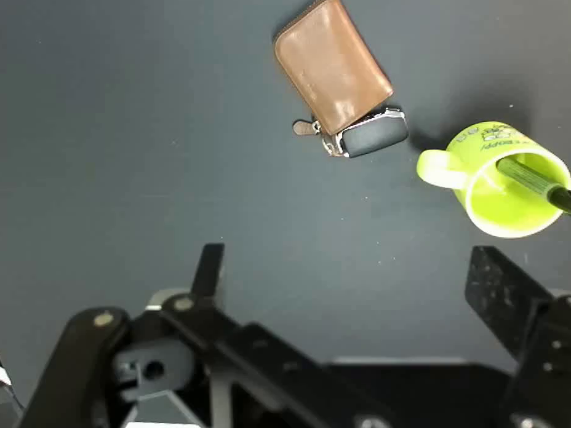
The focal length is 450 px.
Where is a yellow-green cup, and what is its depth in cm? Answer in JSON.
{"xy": [507, 210], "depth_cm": 45.8}
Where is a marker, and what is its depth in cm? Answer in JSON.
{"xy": [565, 199], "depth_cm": 37.4}
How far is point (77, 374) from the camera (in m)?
0.089
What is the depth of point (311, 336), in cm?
61.8
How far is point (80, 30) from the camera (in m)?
0.471
